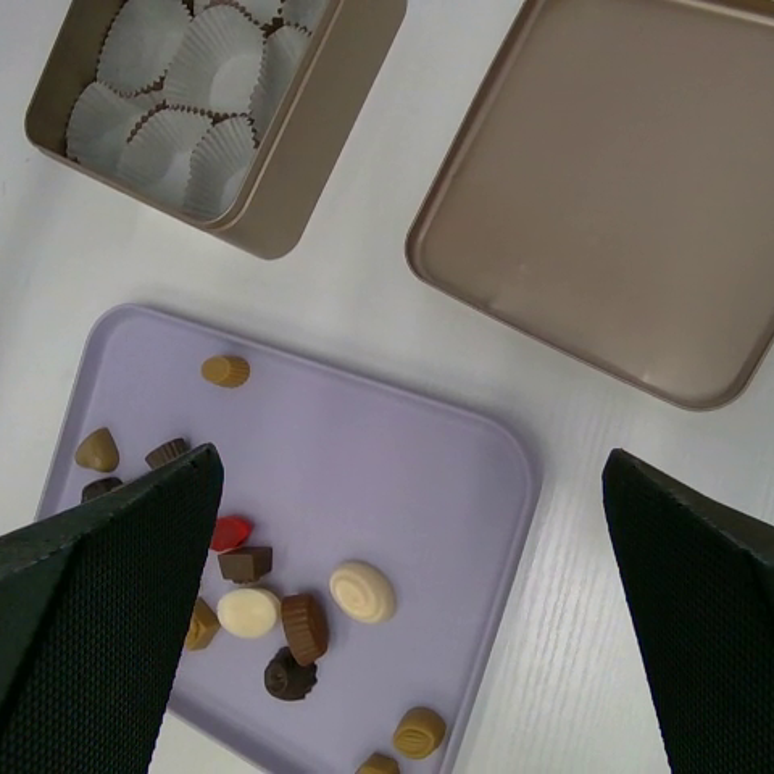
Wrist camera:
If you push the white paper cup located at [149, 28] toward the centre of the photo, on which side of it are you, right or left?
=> left
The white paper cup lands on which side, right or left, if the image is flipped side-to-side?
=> right
